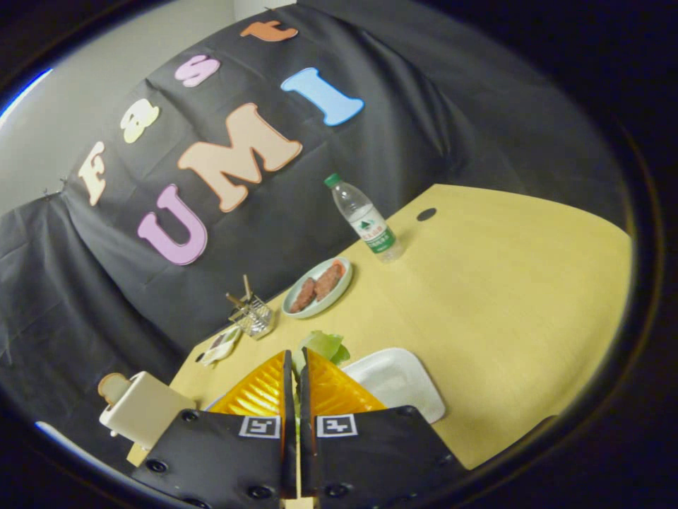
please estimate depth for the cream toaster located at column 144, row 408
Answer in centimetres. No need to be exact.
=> The distance from the camera to the cream toaster located at column 144, row 408 is 23 centimetres.
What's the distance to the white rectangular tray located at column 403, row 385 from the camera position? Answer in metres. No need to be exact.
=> The white rectangular tray located at column 403, row 385 sits 0.22 metres from the camera.
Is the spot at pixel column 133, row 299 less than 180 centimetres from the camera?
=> yes
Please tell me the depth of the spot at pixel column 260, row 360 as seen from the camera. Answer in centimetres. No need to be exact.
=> The camera sees the spot at pixel column 260, row 360 at a depth of 46 centimetres.
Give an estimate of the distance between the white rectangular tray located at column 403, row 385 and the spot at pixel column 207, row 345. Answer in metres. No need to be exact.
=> The estimated distance from the spot at pixel column 207, row 345 to the white rectangular tray located at column 403, row 385 is 0.84 metres.
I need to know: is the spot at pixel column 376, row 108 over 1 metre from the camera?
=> no
